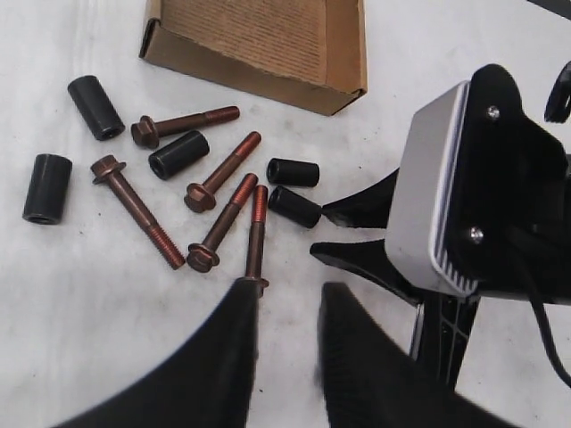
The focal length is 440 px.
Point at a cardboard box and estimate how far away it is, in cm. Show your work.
Location: (260, 80)
Edge pixels: (140, 57), (366, 57)
Size in the image = 366 − 140 = 226 px
Real size ≈ 15.8 cm
Depth = focal length × real size ÷ size in the image = 440 × 15.8 ÷ 226 = 30.8 cm
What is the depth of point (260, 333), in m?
0.265
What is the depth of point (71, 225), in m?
0.235
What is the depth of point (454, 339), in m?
0.201
